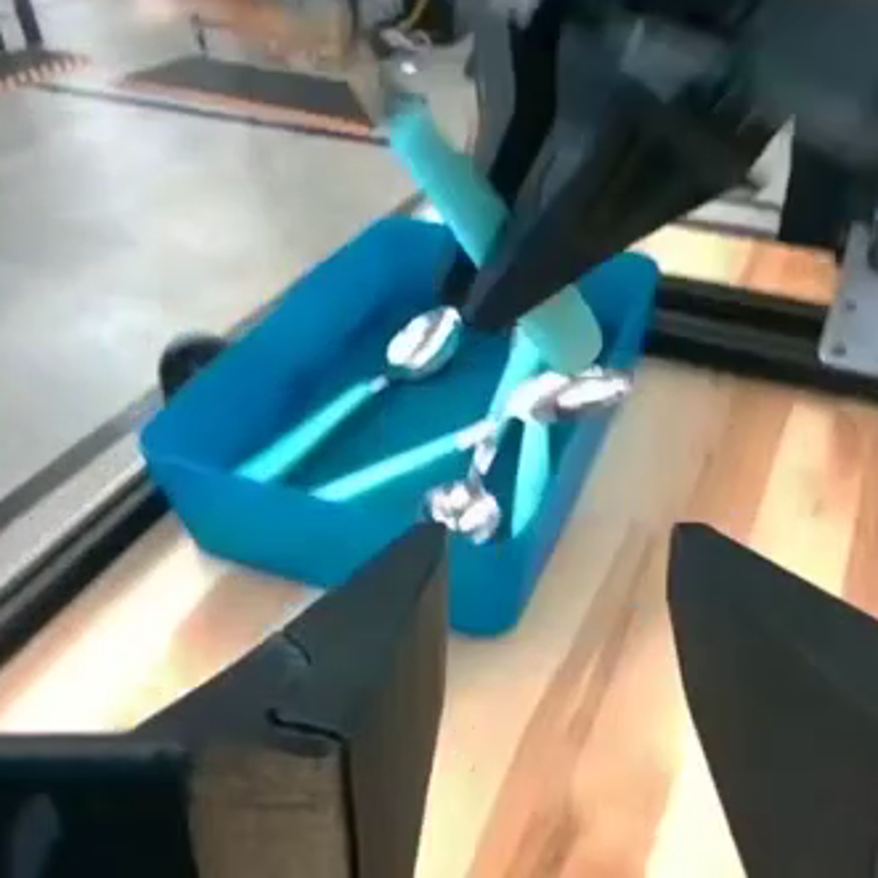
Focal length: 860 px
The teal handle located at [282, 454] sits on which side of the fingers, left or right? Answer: left
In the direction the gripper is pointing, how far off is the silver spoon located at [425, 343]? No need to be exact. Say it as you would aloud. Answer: four hundred eleven millimetres
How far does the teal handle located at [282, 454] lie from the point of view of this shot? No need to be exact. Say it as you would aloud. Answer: four hundred forty-seven millimetres
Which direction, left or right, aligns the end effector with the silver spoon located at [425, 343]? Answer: left
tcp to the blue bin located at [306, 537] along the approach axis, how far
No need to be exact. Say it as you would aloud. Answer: two hundred twenty-eight millimetres
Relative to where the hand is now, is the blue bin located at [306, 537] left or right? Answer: left
